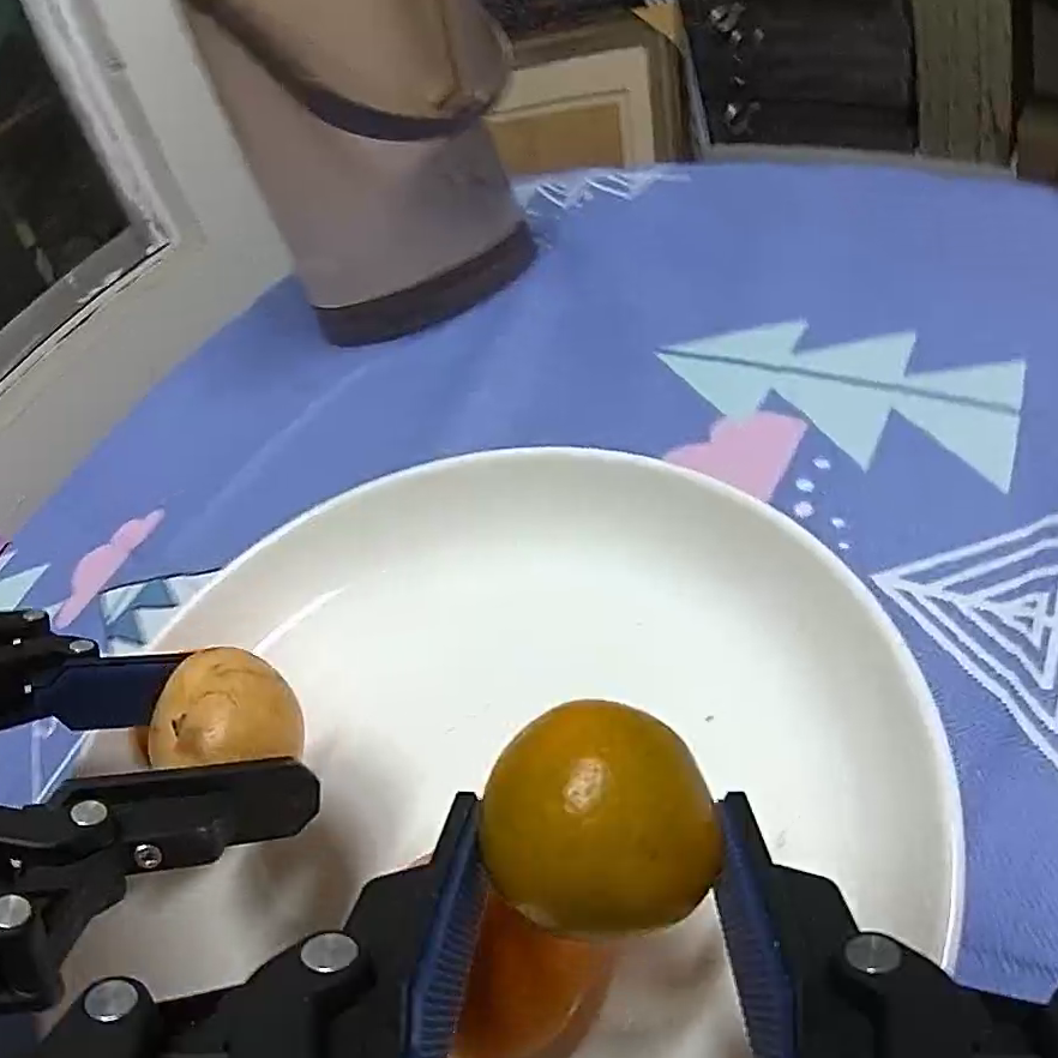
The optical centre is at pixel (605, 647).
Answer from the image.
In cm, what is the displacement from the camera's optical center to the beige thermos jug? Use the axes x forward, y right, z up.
(28.1, -12.8, 30.5)
